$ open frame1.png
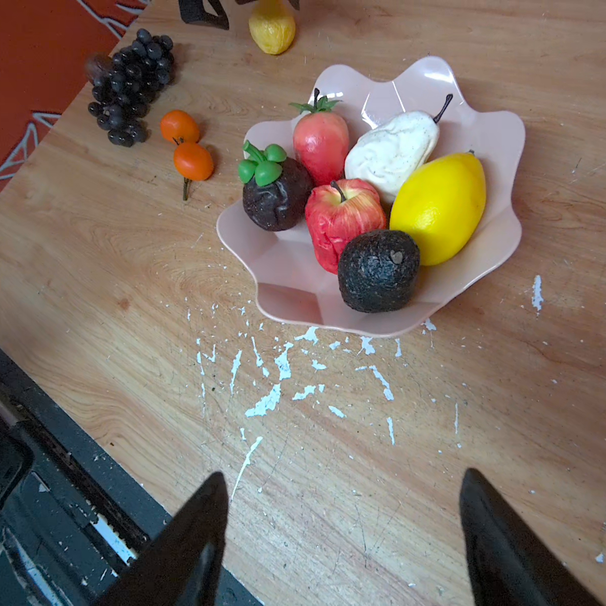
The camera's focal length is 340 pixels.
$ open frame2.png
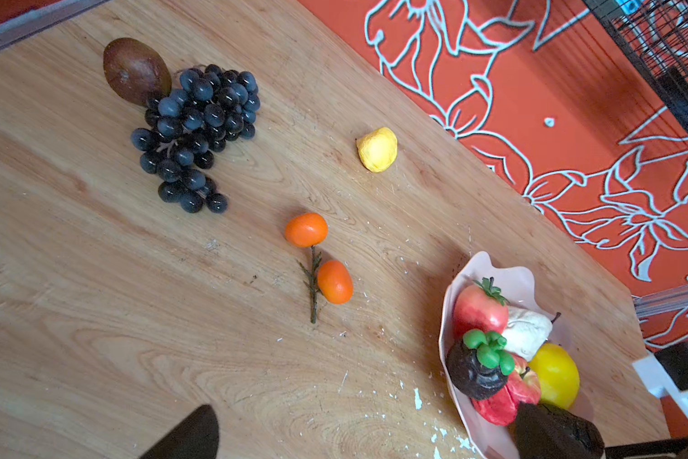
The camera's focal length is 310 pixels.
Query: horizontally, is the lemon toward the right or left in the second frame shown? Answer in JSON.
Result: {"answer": "right"}
